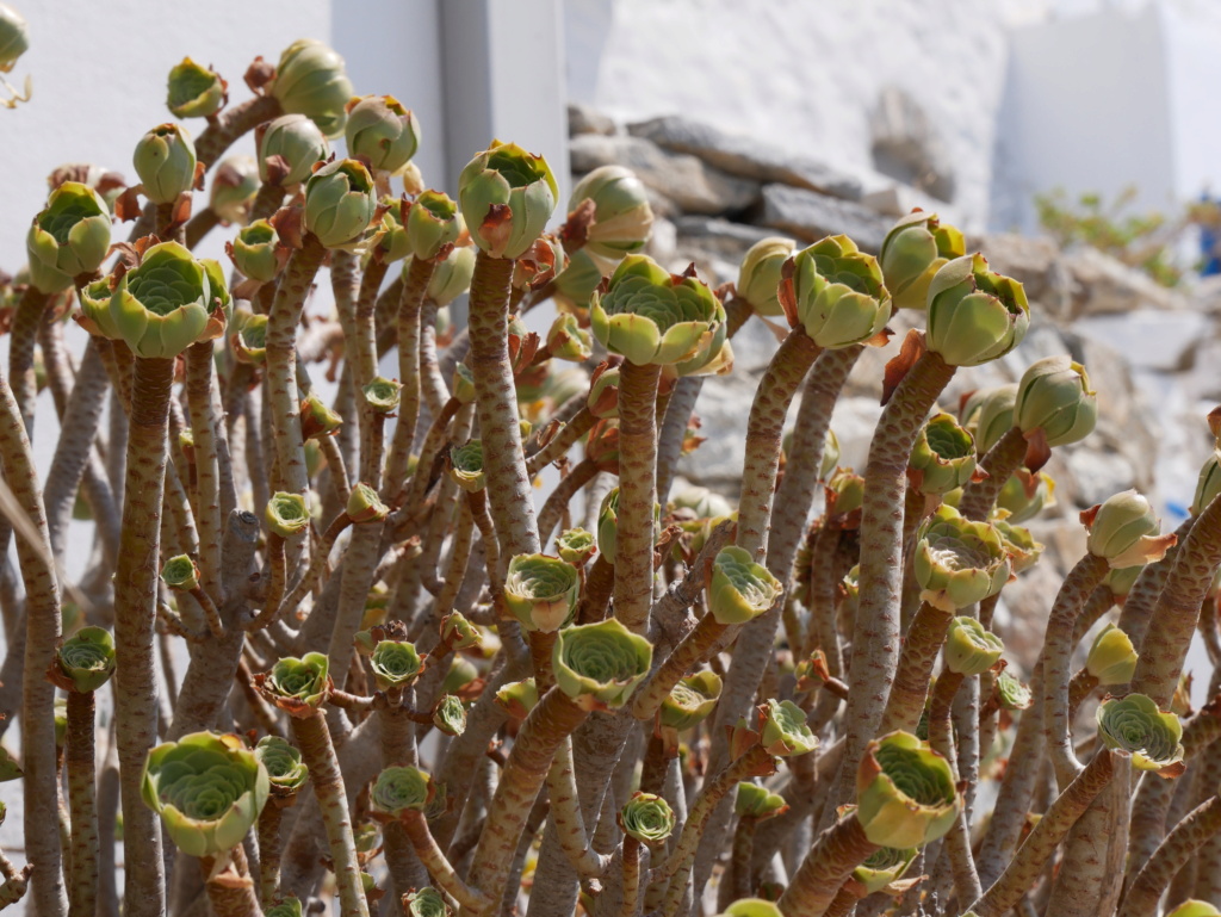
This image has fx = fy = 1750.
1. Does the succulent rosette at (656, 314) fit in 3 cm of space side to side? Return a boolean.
false
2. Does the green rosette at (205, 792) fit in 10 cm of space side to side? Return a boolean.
true
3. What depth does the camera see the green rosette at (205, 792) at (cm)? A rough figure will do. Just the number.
85
